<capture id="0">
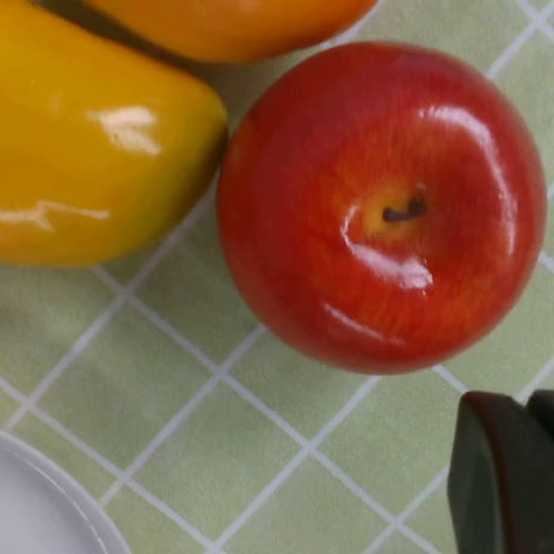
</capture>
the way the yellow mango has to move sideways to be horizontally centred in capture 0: right.
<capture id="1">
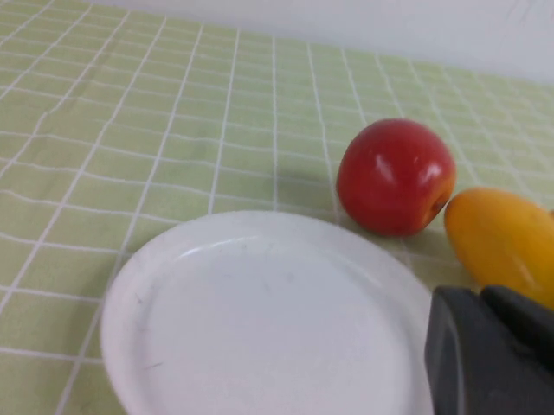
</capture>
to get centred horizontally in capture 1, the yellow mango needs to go left.
